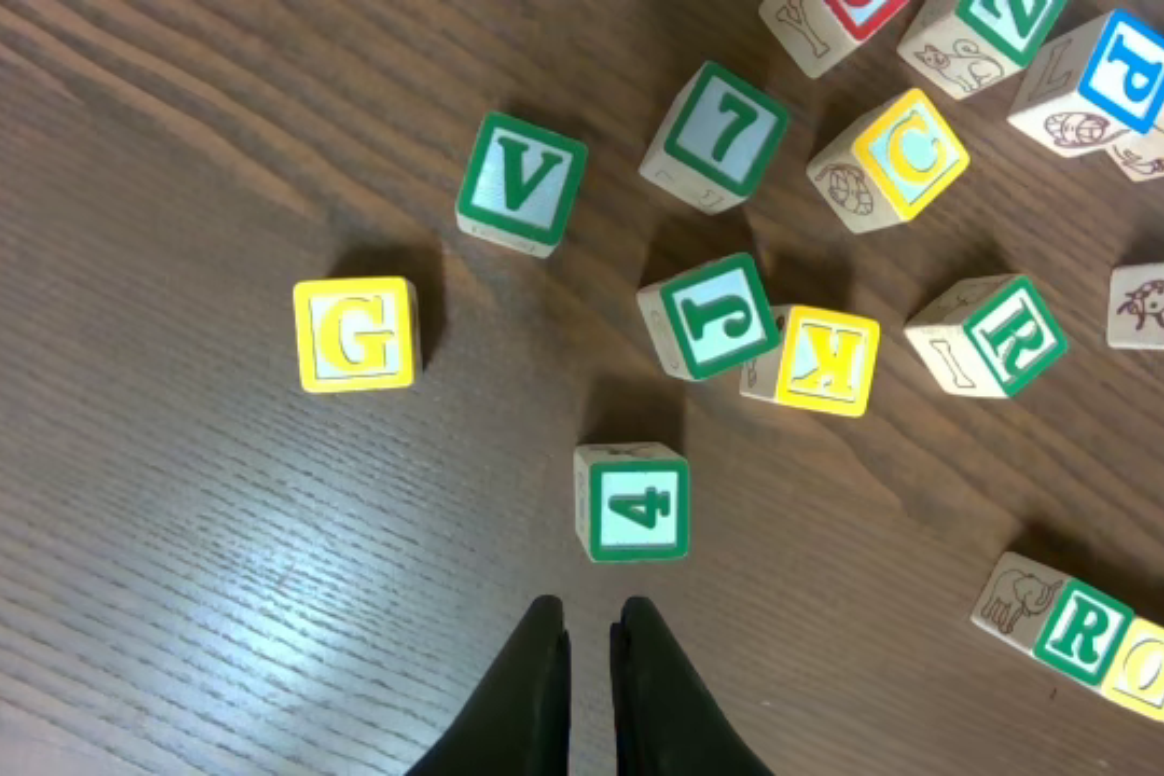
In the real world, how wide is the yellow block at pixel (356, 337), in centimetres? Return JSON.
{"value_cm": 3.0}
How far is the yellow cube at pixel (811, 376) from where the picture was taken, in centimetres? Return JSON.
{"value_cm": 21.1}
